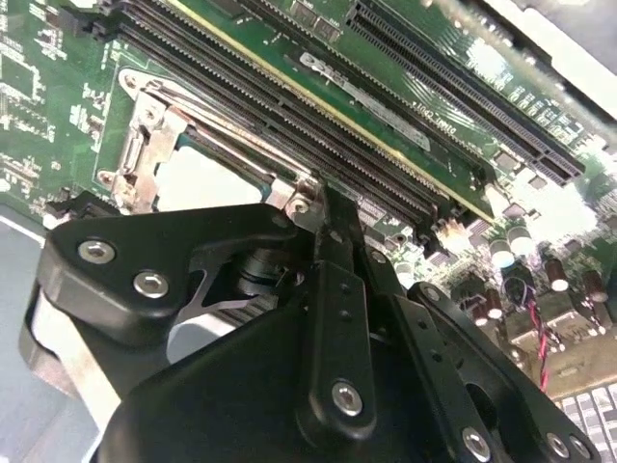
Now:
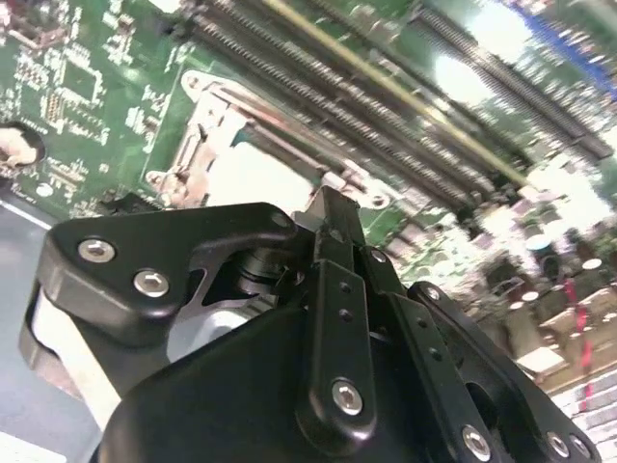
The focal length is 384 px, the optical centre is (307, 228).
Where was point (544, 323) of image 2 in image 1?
[509, 342]
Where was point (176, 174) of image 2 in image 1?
[125, 175]
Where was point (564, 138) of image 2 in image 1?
[526, 153]
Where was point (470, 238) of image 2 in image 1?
[425, 256]
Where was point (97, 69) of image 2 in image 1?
[33, 65]
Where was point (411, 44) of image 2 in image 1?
[354, 45]
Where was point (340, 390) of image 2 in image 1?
on the gripper
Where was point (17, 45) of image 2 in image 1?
out of view
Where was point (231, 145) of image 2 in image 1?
[175, 148]
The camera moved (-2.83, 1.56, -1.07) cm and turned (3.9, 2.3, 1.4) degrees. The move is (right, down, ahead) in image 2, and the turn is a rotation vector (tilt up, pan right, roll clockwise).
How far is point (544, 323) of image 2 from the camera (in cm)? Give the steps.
Same point in image 1: (509, 342)
Lens distortion: small
Without the rotation = (509, 342) rotated by (-3.9, -2.3, -1.4) degrees = (497, 364)
Shift in x = 497 - 544 = -47 px
Pixels from centre = 497 - 307 = 190 px
Depth = (focal length * move right - pixels from centre * move ahead) / shift = (384 * (-2.83) - 190 * (-1.07)) / (-47) = (-1086.72 - (-203.3)) / (-47) = -883.42 / (-47) = 18.8 cm
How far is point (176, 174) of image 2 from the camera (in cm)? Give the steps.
Same point in image 1: (125, 175)
Lens distortion: small
Without the rotation = (125, 175) rotated by (-3.9, -2.3, -1.4) degrees = (106, 205)
Shift in x = 106 - 176 = -70 px
Pixels from centre = 106 - 307 = -201 px
Depth = (focal length * move right - pixels from centre * move ahead) / shift = (384 * (-2.83) - (-201) * (-1.07)) / (-70) = (-1086.72 - 215.07) / (-70) = -1301.79 / (-70) = 18.6 cm
